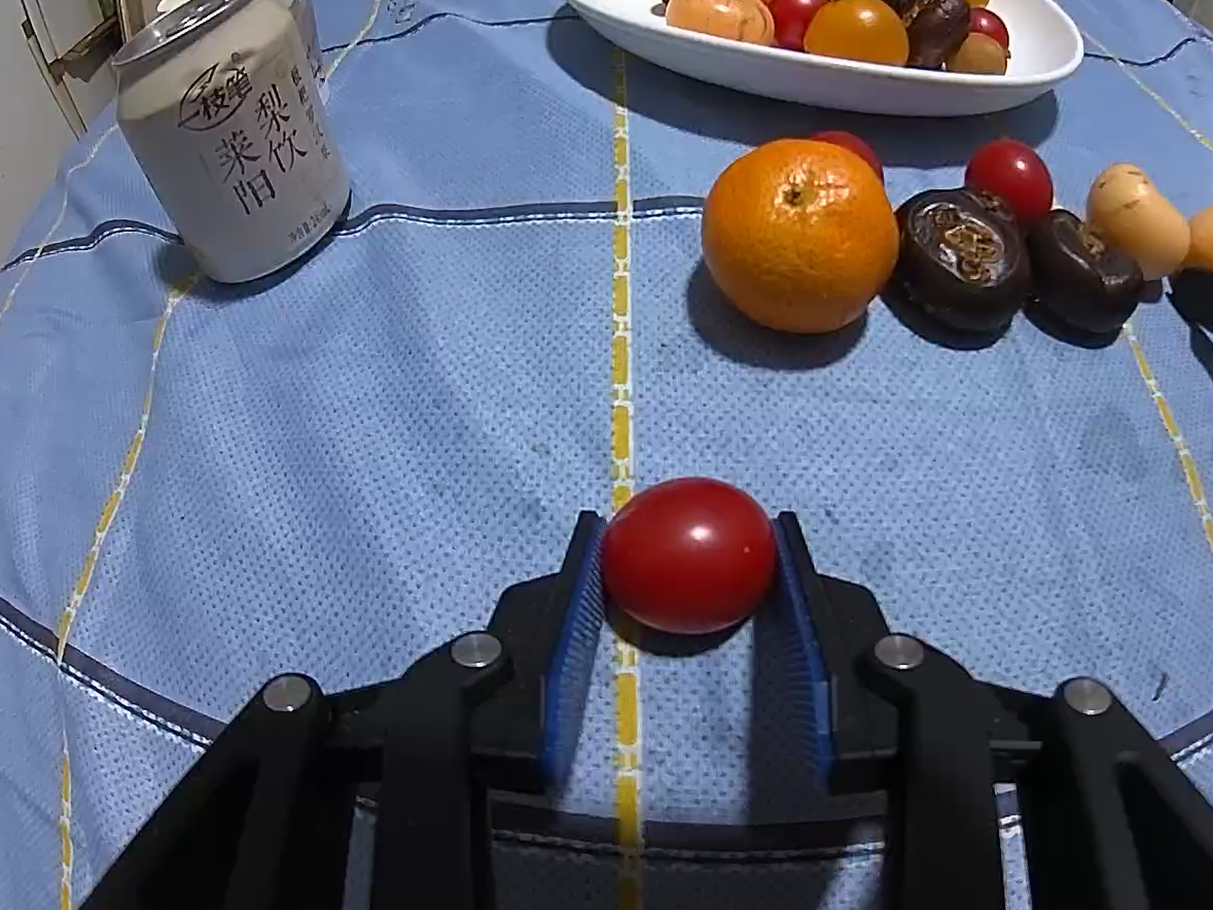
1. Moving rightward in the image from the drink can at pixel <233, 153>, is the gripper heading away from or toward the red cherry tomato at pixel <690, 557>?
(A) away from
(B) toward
B
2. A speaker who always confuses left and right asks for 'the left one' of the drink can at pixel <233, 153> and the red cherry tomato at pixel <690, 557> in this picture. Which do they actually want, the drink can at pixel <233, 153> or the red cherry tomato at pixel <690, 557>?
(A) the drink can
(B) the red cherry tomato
B
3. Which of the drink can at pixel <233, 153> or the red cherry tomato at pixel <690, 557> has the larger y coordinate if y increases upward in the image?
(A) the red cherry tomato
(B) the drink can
B
